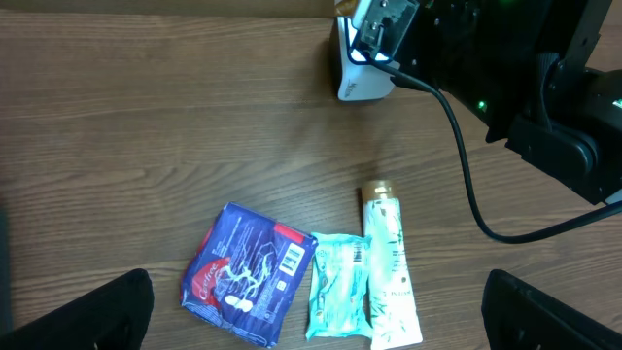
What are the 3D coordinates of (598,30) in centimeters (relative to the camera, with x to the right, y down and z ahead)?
(18.8, -9.6, 20.6)

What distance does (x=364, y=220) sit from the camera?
43.1cm

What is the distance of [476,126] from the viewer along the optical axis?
1.752 ft

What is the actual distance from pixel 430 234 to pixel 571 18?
1.063 ft

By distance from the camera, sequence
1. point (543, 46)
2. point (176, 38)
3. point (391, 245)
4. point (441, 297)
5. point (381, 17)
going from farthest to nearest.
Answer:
point (176, 38), point (441, 297), point (391, 245), point (381, 17), point (543, 46)

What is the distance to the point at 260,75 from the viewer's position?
0.490m

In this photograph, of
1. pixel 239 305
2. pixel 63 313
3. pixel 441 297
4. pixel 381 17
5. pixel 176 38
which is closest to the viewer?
pixel 63 313

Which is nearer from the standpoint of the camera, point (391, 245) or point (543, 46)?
point (543, 46)

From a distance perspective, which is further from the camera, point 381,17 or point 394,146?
point 394,146

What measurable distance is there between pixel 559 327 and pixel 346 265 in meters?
0.343

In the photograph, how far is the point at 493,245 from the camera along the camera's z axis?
0.473 meters

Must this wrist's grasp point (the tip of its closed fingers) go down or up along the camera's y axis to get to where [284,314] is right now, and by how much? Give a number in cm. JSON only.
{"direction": "down", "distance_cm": 11.8}

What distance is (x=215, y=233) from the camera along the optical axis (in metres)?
0.355

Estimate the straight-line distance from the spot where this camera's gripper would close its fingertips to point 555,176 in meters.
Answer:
0.213

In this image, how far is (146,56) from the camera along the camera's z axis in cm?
46.6

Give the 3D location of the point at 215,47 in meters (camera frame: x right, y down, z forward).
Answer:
(-0.152, -0.202, 0.491)

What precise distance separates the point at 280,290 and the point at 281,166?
0.571ft

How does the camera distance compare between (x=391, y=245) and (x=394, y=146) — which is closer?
(x=391, y=245)

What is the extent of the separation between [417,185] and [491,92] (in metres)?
0.248

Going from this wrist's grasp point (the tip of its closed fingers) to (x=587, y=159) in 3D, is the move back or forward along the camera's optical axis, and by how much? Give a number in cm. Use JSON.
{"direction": "forward", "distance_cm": 10.1}

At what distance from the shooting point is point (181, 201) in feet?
1.355

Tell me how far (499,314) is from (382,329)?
0.343 metres

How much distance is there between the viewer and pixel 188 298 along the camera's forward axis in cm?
33.1

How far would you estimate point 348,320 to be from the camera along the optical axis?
378 millimetres

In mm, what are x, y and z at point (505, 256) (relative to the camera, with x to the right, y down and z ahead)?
(291, 120, 472)

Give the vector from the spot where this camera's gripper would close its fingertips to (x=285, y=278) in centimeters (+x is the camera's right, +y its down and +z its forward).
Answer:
(-2.9, 8.0, 25.7)

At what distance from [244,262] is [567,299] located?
1.576 feet
